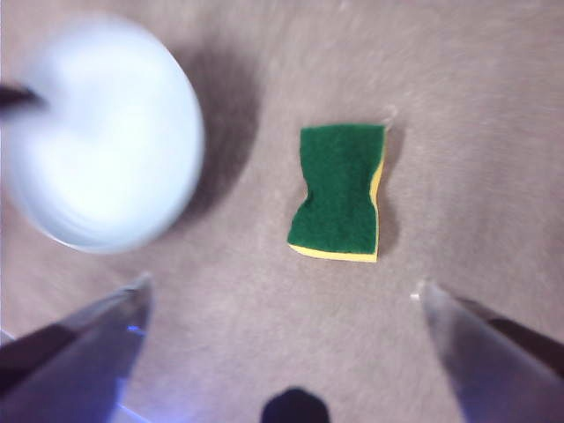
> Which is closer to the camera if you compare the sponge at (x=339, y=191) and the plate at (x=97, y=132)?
the sponge
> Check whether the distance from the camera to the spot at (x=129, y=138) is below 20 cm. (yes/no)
no
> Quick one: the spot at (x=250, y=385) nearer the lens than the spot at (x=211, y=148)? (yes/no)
yes
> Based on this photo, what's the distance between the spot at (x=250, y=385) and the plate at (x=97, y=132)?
30.3 cm
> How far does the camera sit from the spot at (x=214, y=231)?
36.1 cm
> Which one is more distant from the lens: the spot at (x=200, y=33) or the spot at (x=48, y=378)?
the spot at (x=200, y=33)
